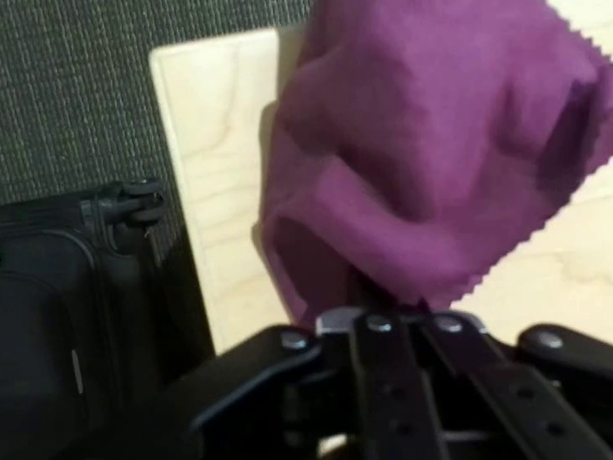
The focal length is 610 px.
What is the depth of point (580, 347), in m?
0.12
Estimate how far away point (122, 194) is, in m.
0.71
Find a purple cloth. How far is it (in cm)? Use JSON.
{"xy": [455, 111], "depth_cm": 14.0}
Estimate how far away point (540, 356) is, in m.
0.12
